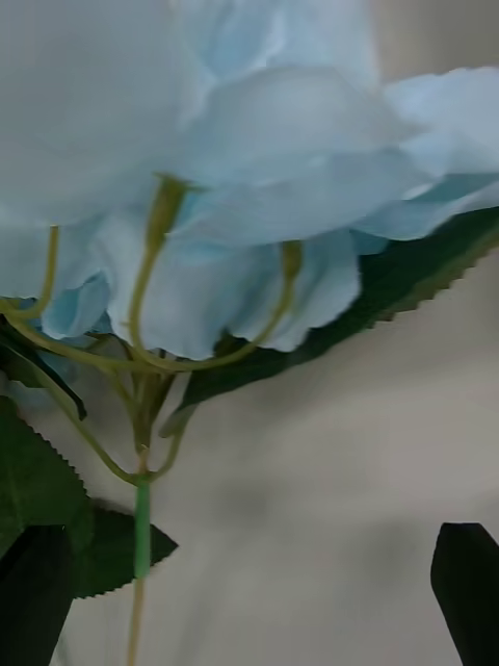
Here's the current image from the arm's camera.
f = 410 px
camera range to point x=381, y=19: 11.4 centimetres
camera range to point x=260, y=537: 14.2 centimetres
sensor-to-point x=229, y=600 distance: 14.7 centimetres
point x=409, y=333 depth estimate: 12.2 centimetres
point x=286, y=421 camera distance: 13.4 centimetres
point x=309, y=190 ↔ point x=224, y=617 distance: 15.5 centimetres
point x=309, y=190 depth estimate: 5.8 centimetres
